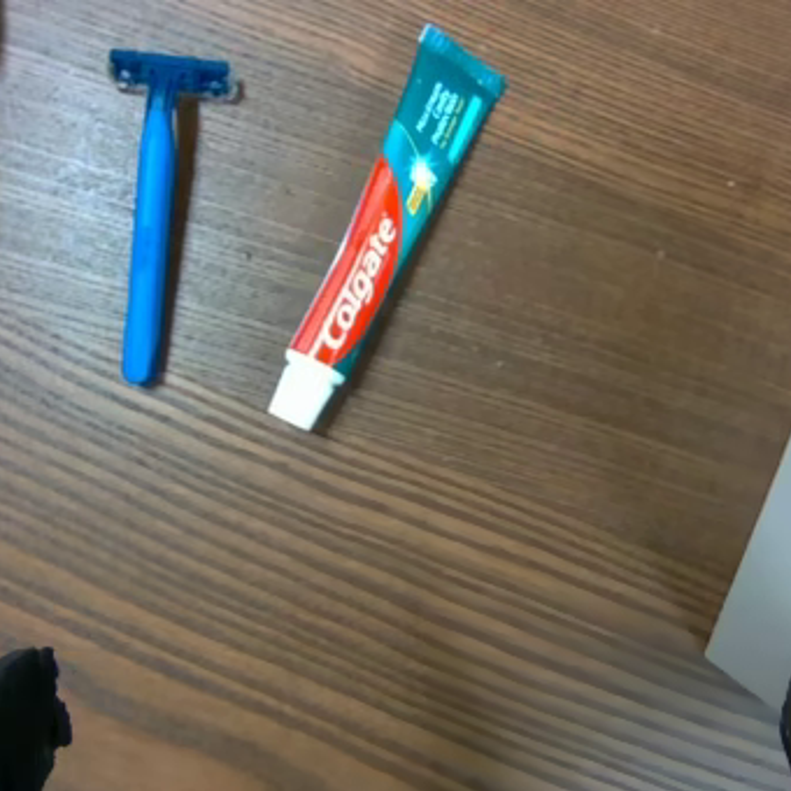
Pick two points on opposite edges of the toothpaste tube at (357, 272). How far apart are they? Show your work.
Actual size: about 14.2 cm
Edge pixels: (284, 419), (467, 53)
Size in the image = sqrt((467 - 284)^2 + (419 - 53)^2) = 409 px
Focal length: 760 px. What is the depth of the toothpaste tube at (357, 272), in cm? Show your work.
Distance = focal length * actual size / size in the image = 760 * 14.2 / 409 = 26.4 cm
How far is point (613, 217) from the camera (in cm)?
27.5
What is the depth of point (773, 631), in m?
0.242
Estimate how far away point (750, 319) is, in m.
0.279
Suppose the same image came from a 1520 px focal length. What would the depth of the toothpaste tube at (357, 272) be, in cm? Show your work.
Distance = focal length * actual size / size in the image = 1520 * 14.2 / 409 = 52.8 cm
